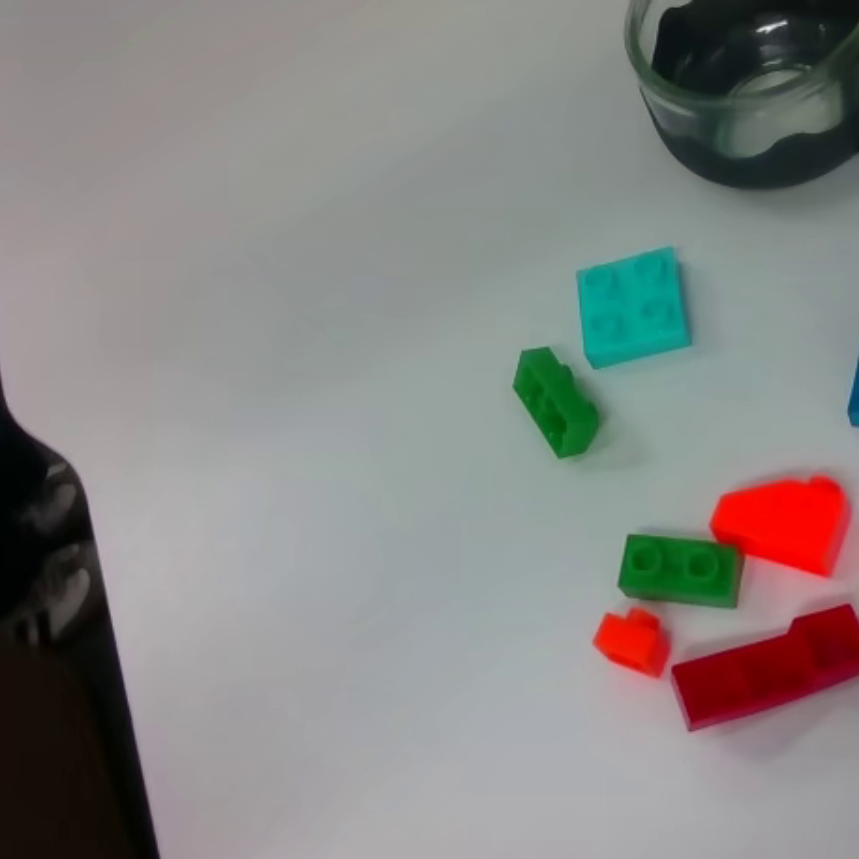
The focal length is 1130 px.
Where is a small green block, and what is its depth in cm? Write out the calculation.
Position in the image: (678, 571)
Endpoints: (622, 564), (740, 577)
Size in the image = sqrt((740 - 622)**2 + (577 - 564)**2) = 119 px
Real size ~ 3.2 cm
Distance from the camera = focal length * real size / size in the image = 1130 * 3.2 / 119 = 30.4 cm
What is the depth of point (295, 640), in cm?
34.5
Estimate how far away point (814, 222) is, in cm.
34.8
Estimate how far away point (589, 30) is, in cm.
41.1
